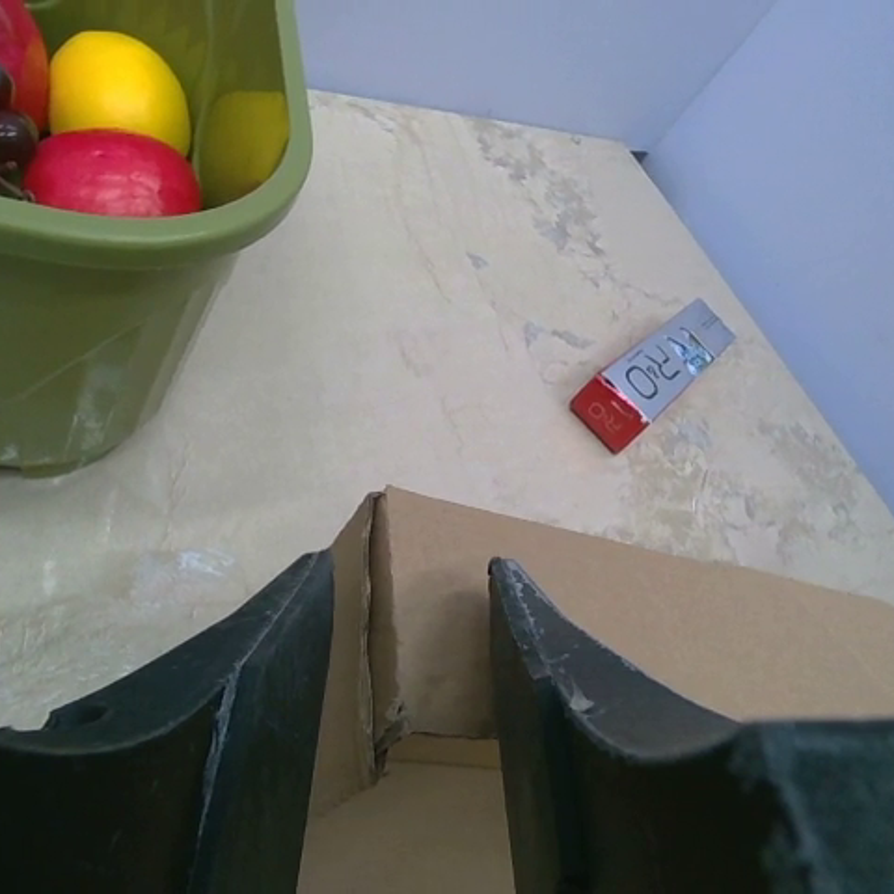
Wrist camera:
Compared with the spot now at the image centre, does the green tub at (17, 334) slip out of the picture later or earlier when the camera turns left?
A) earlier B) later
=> B
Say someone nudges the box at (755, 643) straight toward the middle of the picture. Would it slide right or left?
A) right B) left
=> B
